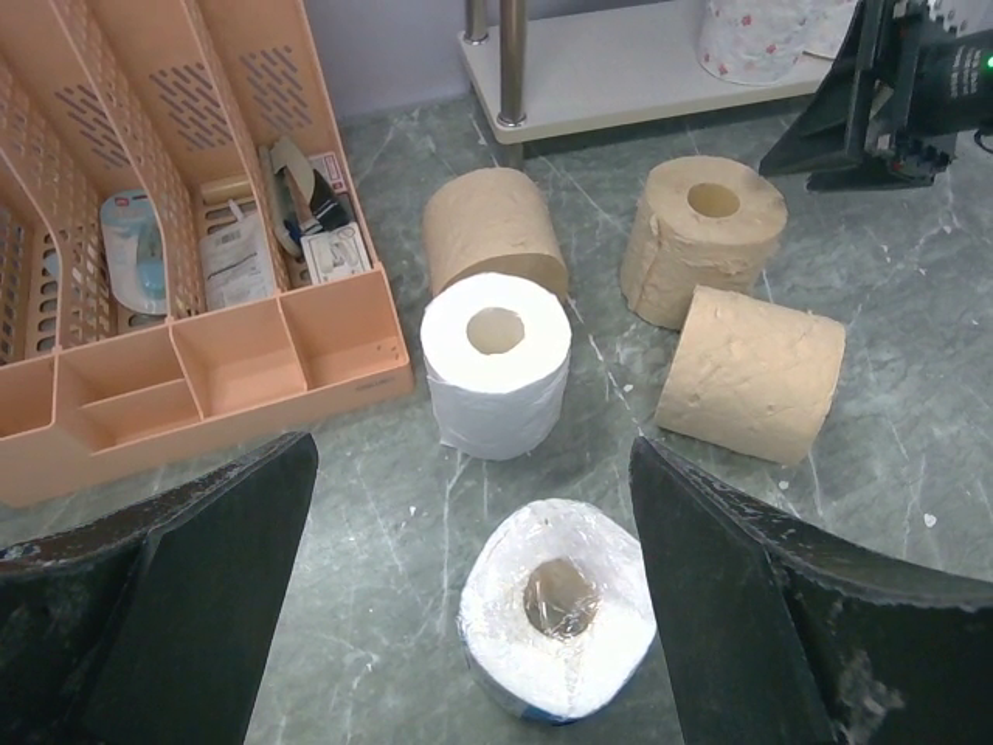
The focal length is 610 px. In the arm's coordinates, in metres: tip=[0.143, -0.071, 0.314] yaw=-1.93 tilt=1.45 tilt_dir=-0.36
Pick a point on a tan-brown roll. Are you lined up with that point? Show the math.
Tan-brown roll: at (487, 221)
Spot straight below the gripper: (499, 622)
Gap right in the image ≈ -0.012 m
Gap up in the image ≈ 0.302 m
Image right, in the arm's axes = (cos(yaw), sin(yaw)) = (cos(-1.93), sin(-1.93)) = (-0.352, -0.936)
Image up, in the arm's axes = (-sin(yaw), cos(yaw)) = (0.936, -0.352)
Move = gap right · image right + gap up · image up = -0.012 · (-0.352, -0.936) + 0.302 · (0.936, -0.352) = (0.287, -0.095) m
New position = tip + move = (0.143, -0.071) + (0.287, -0.095) = (0.430, -0.166) m
Length of the move = √(0.287² + (-0.095)²) = 0.302 m
Lined up (within 0.02 m)? 0.302 ≥ 0.02, so no
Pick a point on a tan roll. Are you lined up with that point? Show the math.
Tan roll: at (711, 218)
Spot straight below the gripper: (499, 622)
Gap right in the image ≈ 0.164 m
Gap up in the image ≈ 0.302 m
Image right, in the arm's axes = (cos(yaw), sin(yaw)) = (cos(-1.93), sin(-1.93)) = (-0.352, -0.936)
Image up, in the arm's axes = (-sin(yaw), cos(yaw)) = (0.936, -0.352)
Move = gap right · image right + gap up · image up = 0.164 · (-0.352, -0.936) + 0.302 · (0.936, -0.352) = (0.225, -0.260) m
New position = tip + move = (0.143, -0.071) + (0.225, -0.260) = (0.368, -0.331) m
Length of the move = √(0.225² + (-0.260)²) = 0.344 m
Lined up (within 0.02 m)? 0.344 ≥ 0.02, so no
